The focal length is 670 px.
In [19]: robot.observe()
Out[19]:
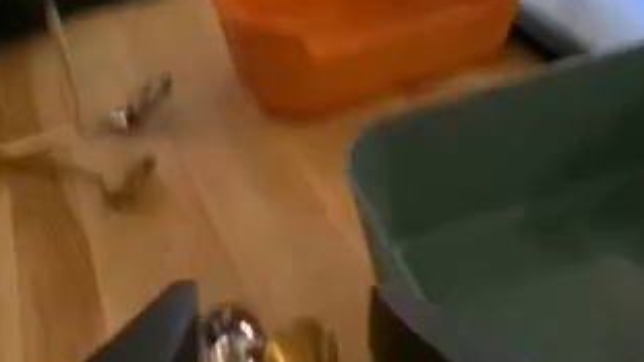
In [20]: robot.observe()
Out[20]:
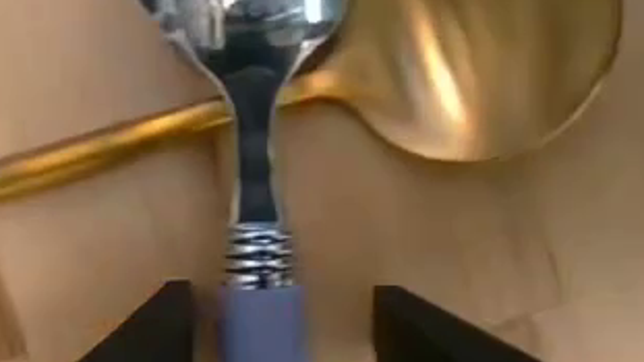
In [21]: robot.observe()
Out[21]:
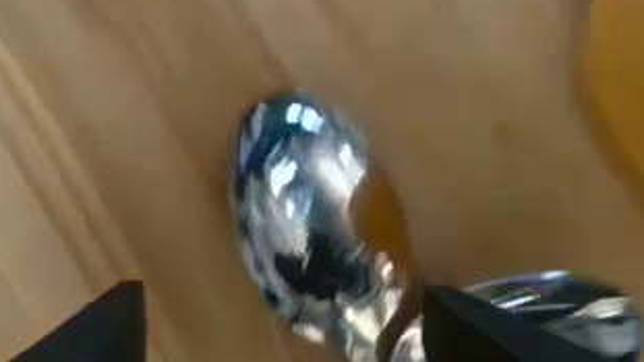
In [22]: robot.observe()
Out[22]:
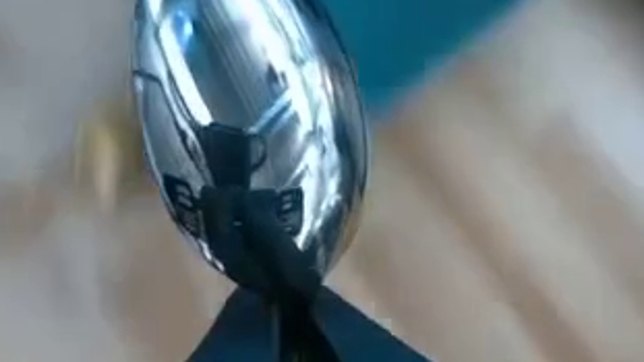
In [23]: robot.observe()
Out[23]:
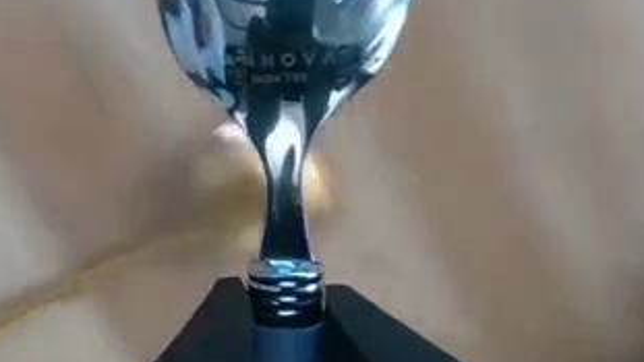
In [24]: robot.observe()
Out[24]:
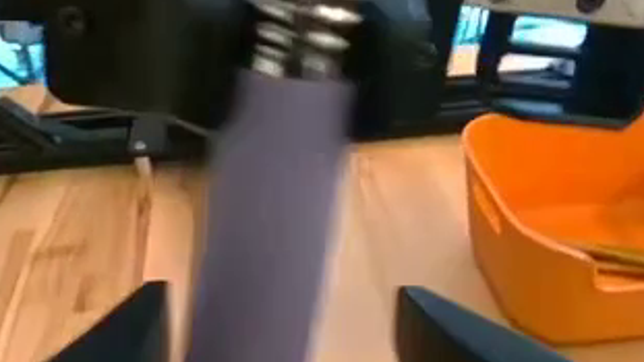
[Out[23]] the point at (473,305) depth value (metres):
0.216
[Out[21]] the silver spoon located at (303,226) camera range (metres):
0.137
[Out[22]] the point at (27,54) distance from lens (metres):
0.283
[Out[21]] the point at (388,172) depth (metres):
0.149
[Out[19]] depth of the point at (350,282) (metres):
0.349
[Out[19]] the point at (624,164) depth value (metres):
0.389
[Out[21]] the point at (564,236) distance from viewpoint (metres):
0.155
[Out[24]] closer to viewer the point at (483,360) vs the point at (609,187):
point at (483,360)
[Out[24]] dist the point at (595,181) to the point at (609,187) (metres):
0.013
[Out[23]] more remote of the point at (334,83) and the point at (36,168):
point at (36,168)
